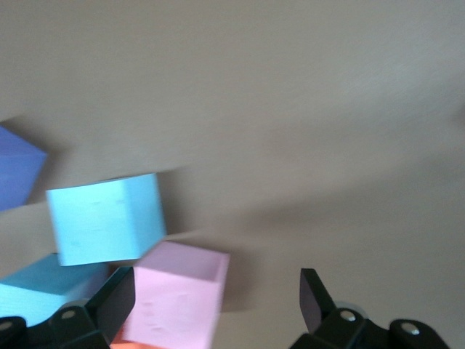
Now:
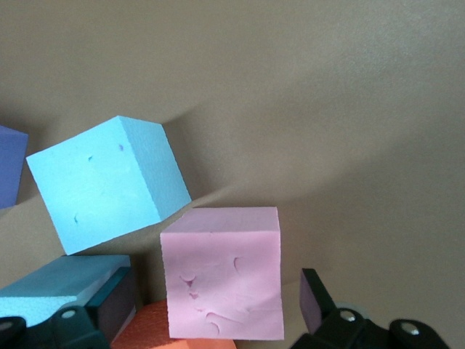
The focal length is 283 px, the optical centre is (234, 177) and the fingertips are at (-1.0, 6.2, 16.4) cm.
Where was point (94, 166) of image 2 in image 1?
[96, 209]
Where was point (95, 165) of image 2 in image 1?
[97, 209]
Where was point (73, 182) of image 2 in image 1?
[79, 216]
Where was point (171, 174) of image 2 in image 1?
[153, 217]
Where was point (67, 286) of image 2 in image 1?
[55, 285]
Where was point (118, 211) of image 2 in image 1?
[108, 244]
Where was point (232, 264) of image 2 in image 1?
[180, 298]
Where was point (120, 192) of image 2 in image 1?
[112, 230]
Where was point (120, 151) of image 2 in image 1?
[119, 204]
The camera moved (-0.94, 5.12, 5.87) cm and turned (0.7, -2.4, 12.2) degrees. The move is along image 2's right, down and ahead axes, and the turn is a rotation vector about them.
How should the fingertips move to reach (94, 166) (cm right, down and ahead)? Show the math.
Match in image 1: (96, 209)
Lens distortion: small
Corrected for the turn = (96, 209) rotated by (-0.7, 2.4, -12.2) degrees = (120, 239)
Disparity in y = 239 − 166 = 73 px
Pixels from centre = 239 − 177 = 62 px
Depth = (focal length × move down − pixels from centre × move ahead) / disparity = (283 × 5.12 − 62 × 5.87) / 73 = (1448.96 − 363.94) / 73 = 1085.02 / 73 = 14.9 cm
Right of the camera = (x − centre x) × depth / focal length = (94 − 234) × 14.9 / 283 = -7.4 cm
Down from the camera = (y − centre y) × depth / focal length = (166 − 177) × 14.9 / 283 = -0.6 cm
Offset = (right, down, depth) − fingertips = (-7.4, -0.6, 14.9) − (-1.0, 6.2, 16.4) = (-6.4, -6.8, -1.5) cm
Between the fingers? no
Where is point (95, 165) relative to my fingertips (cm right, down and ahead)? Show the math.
Match in image 1: (97, 209)
Lens distortion: small
Corrected for the turn = (97, 209) rotated by (-0.7, 2.4, -12.2) degrees = (121, 238)
Disparity in y = 238 − 165 = 73 px
Pixels from centre = 238 − 177 = 61 px
Depth = (focal length × move down − pixels from centre × move ahead) / disparity = (283 × 5.12 − 61 × 5.87) / 73 = (1448.96 − 358.07) / 73 = 1090.89 / 73 = 14.9 cm
Right of the camera = (x − centre x) × depth / focal length = (95 − 234) × 14.9 / 283 = -7.3 cm
Down from the camera = (y − centre y) × depth / focal length = (165 − 177) × 14.9 / 283 = -0.6 cm
Offset = (right, down, depth) − fingertips = (-7.3, -0.6, 14.9) − (-1.0, 6.2, 16.4) = (-6.3, -6.8, -1.5) cm
Between the fingers? no
